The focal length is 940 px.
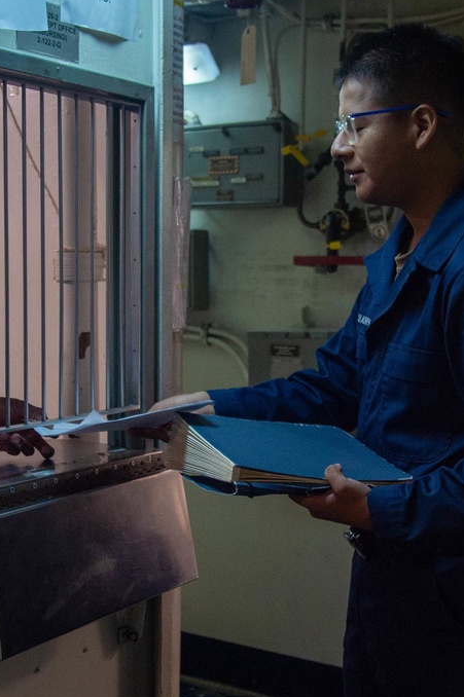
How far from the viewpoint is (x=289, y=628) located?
329cm

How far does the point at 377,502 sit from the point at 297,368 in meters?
1.76

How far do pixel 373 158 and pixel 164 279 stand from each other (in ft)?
1.51

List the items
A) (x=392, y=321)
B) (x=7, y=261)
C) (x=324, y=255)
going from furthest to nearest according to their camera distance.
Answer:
1. (x=324, y=255)
2. (x=392, y=321)
3. (x=7, y=261)

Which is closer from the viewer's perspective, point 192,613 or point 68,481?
point 68,481

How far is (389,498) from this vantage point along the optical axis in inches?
59.9

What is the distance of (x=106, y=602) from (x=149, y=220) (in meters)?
0.71

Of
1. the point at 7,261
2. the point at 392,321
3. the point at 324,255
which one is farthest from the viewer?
the point at 324,255

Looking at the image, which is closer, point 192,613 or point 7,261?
point 7,261

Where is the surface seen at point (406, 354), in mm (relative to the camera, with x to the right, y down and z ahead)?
(307, 11, 1680)

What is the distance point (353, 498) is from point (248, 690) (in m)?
2.07

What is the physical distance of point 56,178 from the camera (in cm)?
172

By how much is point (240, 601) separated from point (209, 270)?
1.23 m

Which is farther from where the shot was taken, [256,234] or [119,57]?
[256,234]

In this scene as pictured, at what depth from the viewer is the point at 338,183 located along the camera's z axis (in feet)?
10.7

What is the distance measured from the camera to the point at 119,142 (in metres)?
1.78

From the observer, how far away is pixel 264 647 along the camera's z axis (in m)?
3.33

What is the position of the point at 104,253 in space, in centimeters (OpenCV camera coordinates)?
(-24, -18, 179)

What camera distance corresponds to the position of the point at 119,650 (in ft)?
5.97

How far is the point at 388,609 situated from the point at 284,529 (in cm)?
167

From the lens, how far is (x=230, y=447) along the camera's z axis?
1.46m

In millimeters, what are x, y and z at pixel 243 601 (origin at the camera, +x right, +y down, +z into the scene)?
(39, 918, 3382)

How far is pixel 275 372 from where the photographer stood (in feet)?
10.8
